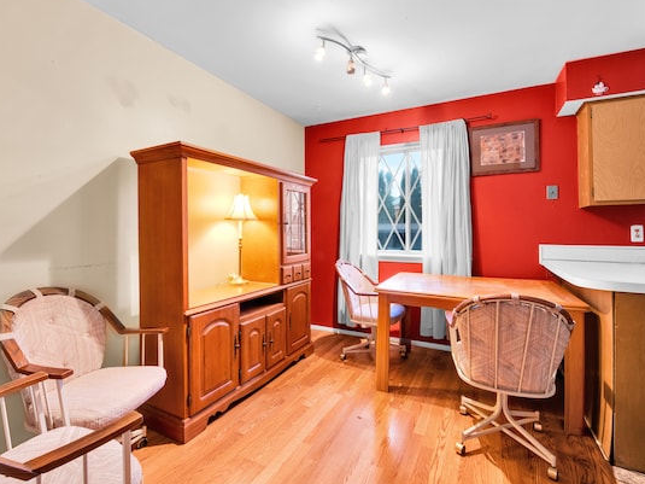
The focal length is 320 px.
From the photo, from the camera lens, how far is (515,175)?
2972mm

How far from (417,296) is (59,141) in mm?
2405

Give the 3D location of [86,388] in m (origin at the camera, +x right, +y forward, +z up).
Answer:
(-1.17, 1.56, -0.72)

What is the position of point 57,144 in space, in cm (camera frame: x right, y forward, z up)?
(-147, 174, 54)

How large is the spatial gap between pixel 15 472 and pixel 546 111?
386 centimetres

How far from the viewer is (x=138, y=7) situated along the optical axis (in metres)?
1.86

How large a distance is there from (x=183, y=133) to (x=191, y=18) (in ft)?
2.52

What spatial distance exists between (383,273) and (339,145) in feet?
5.22

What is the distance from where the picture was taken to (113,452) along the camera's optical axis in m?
1.13

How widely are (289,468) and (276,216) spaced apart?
176cm

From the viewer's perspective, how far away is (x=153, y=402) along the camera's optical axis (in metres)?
1.98

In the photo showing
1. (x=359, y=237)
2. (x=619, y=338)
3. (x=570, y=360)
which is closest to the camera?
(x=619, y=338)

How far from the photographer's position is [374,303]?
3.14m

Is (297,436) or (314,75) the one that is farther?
(314,75)

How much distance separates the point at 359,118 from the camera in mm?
3646

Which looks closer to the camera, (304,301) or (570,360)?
(570,360)

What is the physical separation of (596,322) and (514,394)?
74cm

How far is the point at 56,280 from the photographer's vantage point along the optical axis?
1763mm

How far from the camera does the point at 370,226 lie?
3.55 metres

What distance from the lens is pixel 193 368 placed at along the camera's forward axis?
1.90 meters

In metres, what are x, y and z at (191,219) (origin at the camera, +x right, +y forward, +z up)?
(-1.04, 2.49, 0.18)

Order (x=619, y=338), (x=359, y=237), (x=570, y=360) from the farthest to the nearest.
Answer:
1. (x=359, y=237)
2. (x=570, y=360)
3. (x=619, y=338)

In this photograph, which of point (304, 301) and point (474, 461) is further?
point (304, 301)
